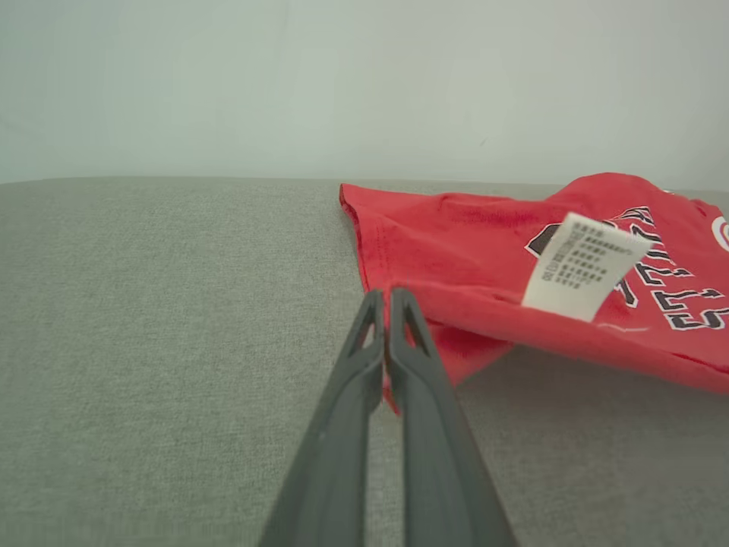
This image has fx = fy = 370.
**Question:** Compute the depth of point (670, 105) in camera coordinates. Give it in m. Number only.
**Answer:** 0.526

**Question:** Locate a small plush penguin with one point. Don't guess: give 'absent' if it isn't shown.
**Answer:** absent

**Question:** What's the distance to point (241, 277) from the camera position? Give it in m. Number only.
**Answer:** 0.254

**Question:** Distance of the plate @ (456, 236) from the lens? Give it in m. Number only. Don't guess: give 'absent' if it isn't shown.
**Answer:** absent

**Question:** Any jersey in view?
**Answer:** Yes.

